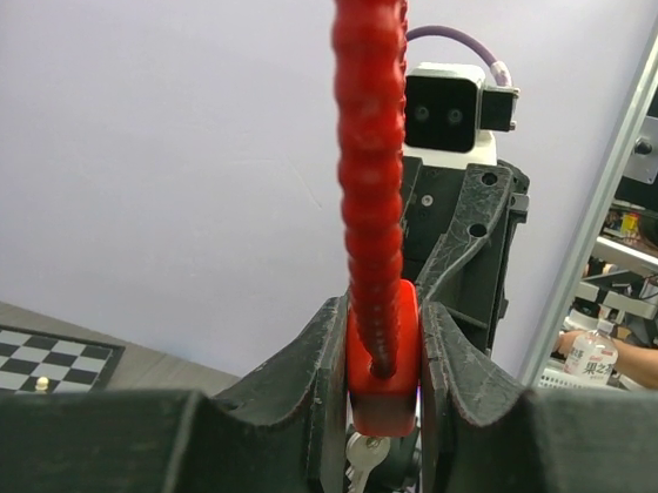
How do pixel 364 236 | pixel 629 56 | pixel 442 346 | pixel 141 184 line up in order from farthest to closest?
1. pixel 141 184
2. pixel 629 56
3. pixel 442 346
4. pixel 364 236

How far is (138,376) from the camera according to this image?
0.79 m

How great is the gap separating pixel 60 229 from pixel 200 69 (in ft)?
1.17

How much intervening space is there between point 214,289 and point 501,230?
712 mm

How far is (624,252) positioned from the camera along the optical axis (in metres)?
0.88

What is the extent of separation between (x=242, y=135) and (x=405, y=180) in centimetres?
63.5

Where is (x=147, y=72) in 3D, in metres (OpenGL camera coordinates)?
(-0.285, 0.277, -0.844)

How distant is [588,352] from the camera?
102.3 cm

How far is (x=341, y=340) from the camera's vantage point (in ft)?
0.40

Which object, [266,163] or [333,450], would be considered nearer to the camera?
[333,450]

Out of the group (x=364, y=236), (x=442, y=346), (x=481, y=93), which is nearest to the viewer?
(x=364, y=236)

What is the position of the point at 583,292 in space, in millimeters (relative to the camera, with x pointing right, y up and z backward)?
(481, -88, -909)

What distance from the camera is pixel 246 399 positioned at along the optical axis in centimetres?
7.9

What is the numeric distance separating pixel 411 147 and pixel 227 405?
0.22m

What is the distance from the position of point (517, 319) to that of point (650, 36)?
49.5 cm

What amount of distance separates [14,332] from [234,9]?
1.885 feet

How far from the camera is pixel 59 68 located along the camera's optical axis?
0.86m

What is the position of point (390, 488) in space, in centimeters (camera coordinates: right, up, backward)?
(6.7, -26.1, -53.9)

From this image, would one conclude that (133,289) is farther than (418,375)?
Yes

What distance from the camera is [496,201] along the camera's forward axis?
0.23m

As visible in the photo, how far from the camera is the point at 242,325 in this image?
889 mm

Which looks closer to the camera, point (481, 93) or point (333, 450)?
point (333, 450)

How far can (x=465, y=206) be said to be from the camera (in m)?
0.23
